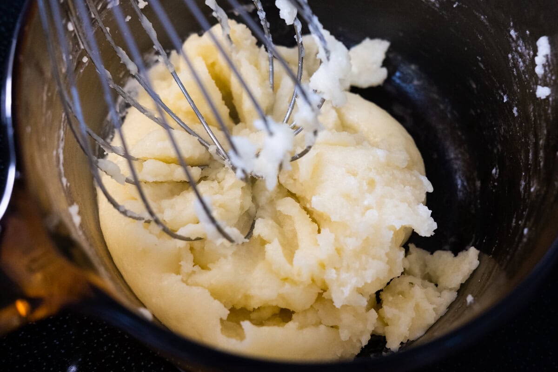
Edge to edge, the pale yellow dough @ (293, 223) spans 12.5 cm.
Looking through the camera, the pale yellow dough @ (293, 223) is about 22.7 cm away.
